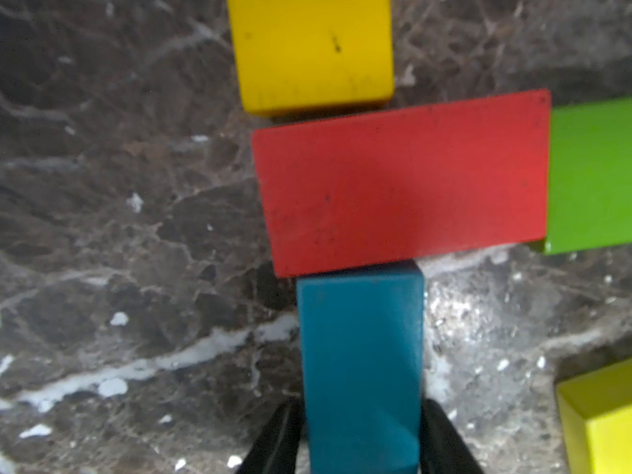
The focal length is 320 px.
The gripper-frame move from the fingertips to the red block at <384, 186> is 0 inches to the right, 3 inches up and 0 inches back.
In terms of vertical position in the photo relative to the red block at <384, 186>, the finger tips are further down.
